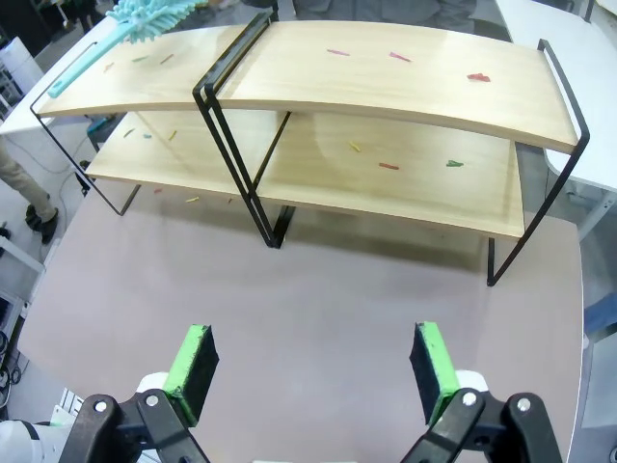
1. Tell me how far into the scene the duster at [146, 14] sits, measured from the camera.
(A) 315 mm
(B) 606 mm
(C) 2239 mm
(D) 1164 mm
A
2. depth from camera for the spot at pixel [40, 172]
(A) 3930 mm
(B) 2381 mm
B
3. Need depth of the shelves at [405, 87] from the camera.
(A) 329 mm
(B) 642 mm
A
